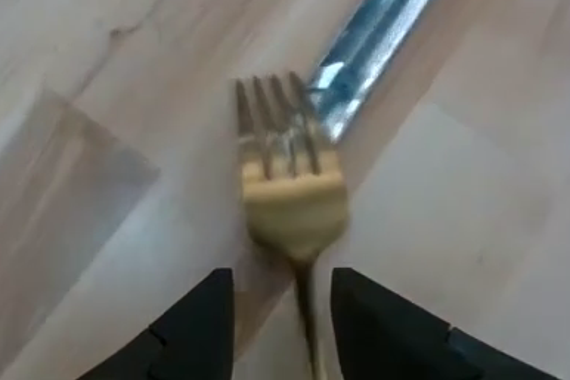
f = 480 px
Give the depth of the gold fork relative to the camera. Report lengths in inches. 4.3 inches
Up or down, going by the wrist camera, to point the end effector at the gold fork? Up
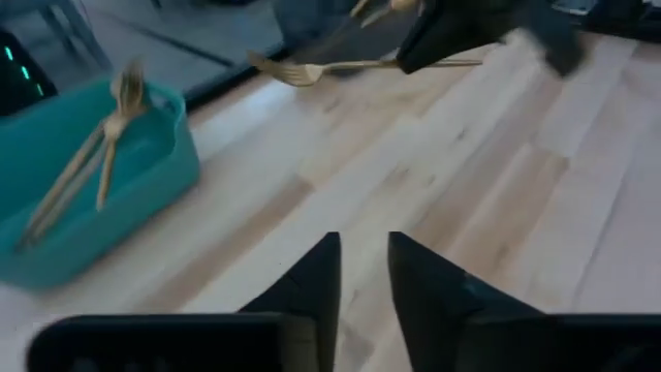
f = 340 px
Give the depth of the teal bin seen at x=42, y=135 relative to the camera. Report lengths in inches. 13.0 inches
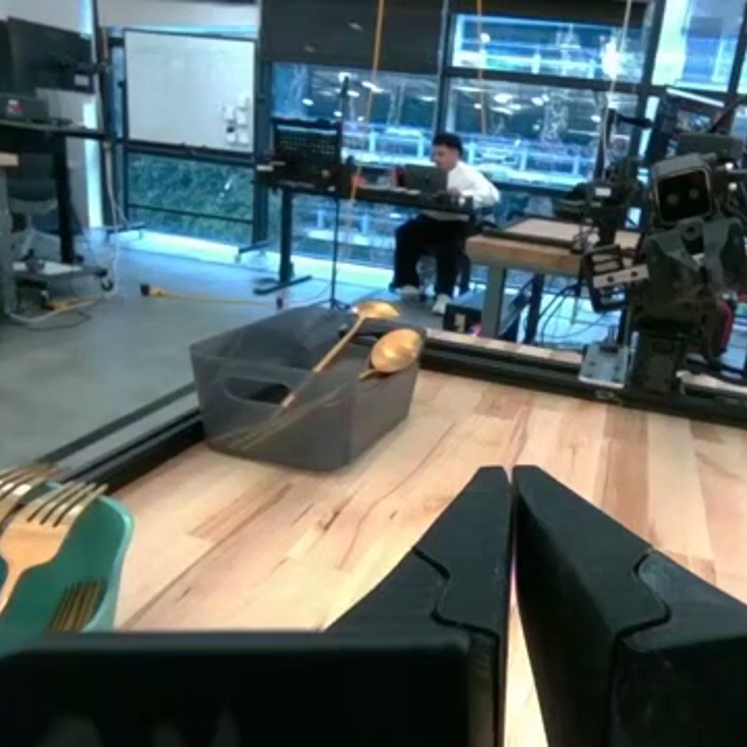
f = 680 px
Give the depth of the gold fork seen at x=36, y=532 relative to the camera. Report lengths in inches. 10.8 inches
